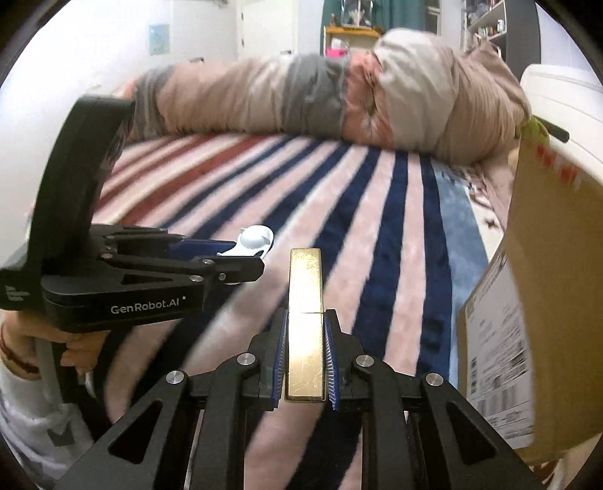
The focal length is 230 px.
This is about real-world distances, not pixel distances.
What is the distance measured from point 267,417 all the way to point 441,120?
1.920 ft

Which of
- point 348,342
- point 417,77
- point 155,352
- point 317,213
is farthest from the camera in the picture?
point 417,77

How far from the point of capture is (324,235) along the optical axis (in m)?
0.26

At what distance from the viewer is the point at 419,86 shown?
33.8cm

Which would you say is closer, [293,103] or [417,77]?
[417,77]

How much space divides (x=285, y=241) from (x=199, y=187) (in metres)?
0.20

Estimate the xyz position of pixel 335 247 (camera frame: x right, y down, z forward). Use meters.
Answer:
(0.037, -0.010, 0.248)

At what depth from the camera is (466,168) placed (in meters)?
0.47

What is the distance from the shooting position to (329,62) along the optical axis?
41.3 centimetres

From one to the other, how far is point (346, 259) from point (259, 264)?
0.339ft

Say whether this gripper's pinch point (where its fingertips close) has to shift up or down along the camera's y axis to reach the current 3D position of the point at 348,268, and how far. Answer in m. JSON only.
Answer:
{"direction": "up", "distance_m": 0.025}

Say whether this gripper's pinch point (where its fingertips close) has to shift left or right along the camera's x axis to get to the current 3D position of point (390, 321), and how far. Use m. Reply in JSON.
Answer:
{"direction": "right", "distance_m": 0.076}

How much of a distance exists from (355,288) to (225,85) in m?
0.59

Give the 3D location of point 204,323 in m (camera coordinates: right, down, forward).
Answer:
(-0.082, 0.056, 0.178)

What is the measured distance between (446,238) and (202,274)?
0.948 feet

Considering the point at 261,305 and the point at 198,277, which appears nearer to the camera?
the point at 198,277

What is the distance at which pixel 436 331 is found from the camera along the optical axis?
0.18m

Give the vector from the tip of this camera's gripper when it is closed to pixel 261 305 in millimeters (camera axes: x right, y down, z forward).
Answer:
(-35, 5, 66)

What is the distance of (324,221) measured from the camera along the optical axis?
280 mm

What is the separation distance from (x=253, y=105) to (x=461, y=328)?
1.994 ft

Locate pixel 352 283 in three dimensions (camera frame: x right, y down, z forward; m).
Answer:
(0.048, 0.025, 0.214)

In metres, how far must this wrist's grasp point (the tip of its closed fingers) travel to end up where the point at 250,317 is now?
0.07

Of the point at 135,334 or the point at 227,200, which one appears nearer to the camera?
the point at 135,334

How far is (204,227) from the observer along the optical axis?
10.62 inches

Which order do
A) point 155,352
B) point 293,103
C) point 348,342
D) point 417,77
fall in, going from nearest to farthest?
1. point 348,342
2. point 155,352
3. point 417,77
4. point 293,103

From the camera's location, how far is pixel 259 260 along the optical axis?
167 mm

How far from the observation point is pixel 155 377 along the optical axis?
0.14 metres
